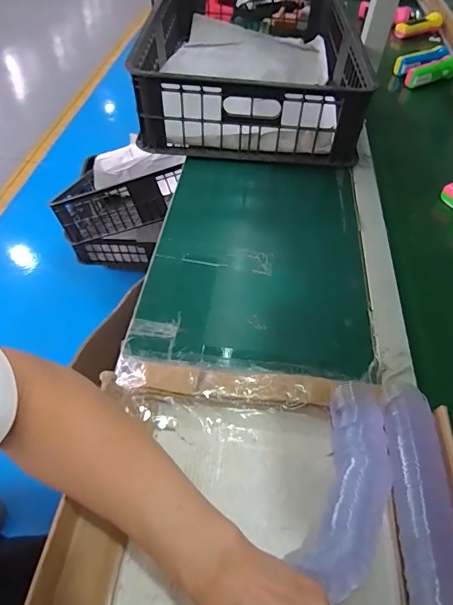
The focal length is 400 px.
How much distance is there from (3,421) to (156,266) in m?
0.329

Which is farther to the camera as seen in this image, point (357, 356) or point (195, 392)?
point (357, 356)

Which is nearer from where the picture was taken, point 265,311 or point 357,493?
point 357,493

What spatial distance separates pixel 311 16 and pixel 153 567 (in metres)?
1.245

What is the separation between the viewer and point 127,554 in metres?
0.349

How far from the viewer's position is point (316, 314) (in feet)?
1.679

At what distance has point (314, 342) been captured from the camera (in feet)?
1.597

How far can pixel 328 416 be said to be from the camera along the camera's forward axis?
16.16 inches

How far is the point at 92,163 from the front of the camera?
1520 millimetres

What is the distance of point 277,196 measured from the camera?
0.674 m

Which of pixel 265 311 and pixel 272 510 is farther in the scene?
pixel 265 311

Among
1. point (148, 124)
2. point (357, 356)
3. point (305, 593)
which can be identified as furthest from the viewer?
point (148, 124)

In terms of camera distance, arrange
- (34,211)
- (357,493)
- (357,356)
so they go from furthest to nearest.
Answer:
(34,211), (357,356), (357,493)

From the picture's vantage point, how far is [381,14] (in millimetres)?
722

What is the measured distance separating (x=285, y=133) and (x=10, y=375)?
1.947 ft

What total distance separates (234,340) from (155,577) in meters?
0.241

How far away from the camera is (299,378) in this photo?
429mm

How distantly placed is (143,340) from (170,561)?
254 millimetres

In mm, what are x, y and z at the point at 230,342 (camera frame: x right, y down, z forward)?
(6, 47, 480)

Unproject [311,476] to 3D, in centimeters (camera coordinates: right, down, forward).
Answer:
(8.2, 16.7, 38.5)

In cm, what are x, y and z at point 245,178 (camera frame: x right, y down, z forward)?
(3.4, -21.2, 69.5)

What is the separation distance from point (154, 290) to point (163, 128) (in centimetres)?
32.6

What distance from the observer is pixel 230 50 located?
1.062 m
